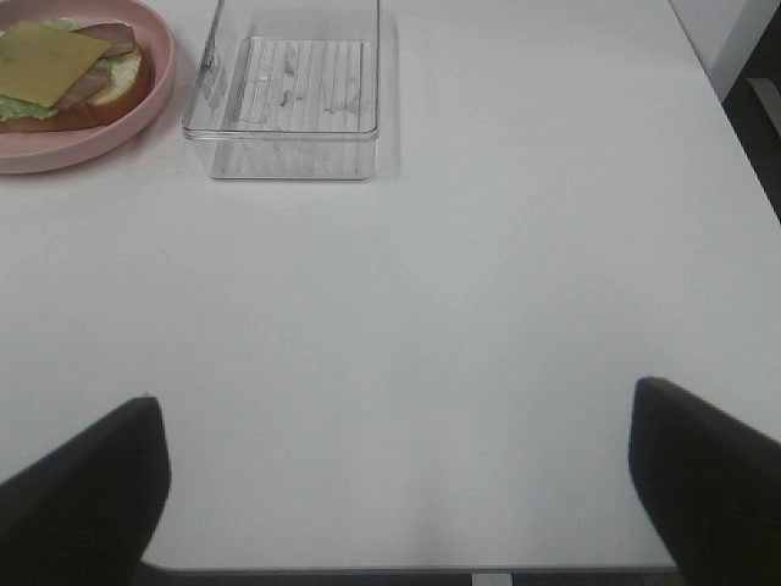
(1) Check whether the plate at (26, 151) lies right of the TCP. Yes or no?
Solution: No
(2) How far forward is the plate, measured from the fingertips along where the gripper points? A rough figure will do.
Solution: ~359 mm
